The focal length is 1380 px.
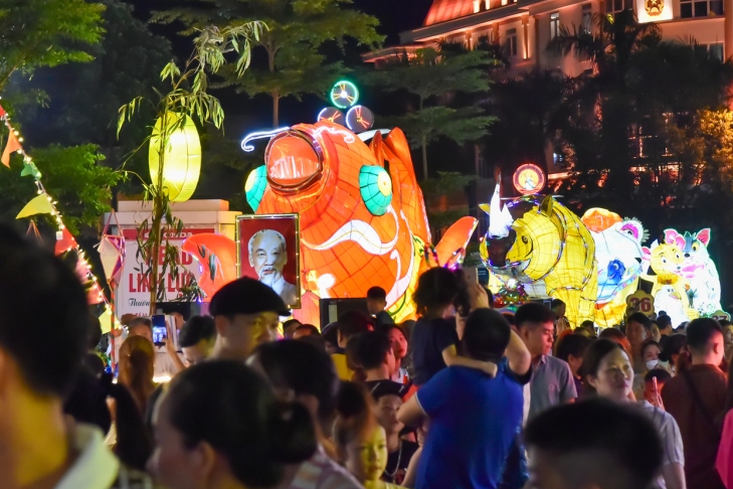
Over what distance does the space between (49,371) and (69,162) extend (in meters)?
19.1

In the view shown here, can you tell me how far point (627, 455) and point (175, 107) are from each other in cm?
1163

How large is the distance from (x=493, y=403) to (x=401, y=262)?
567 inches

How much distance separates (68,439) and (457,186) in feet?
113

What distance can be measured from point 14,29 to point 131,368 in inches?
623

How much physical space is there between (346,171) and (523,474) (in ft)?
43.4

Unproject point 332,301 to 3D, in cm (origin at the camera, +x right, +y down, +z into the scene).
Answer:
(-33, 54, 1323)

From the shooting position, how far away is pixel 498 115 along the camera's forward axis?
147ft

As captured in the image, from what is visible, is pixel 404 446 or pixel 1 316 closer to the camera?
pixel 1 316

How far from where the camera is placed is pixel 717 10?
49621 mm

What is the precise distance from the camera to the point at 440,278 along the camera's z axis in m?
6.90

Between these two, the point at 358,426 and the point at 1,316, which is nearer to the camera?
the point at 1,316

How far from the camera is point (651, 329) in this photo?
11.7 meters

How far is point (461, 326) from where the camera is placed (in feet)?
22.1

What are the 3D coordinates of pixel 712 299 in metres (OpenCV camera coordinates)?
(7.55, 1.19, 30.33)

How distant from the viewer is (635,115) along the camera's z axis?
40293 mm

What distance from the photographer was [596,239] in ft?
93.4

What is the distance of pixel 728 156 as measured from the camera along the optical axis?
39345 mm

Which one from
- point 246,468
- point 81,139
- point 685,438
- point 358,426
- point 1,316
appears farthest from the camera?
point 81,139

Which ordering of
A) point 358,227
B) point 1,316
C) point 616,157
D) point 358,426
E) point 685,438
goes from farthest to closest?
point 616,157, point 358,227, point 685,438, point 358,426, point 1,316

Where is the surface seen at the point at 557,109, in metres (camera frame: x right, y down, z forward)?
(6.00, -4.25, 43.29)

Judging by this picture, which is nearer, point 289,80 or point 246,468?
point 246,468

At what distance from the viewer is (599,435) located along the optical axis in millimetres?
2852
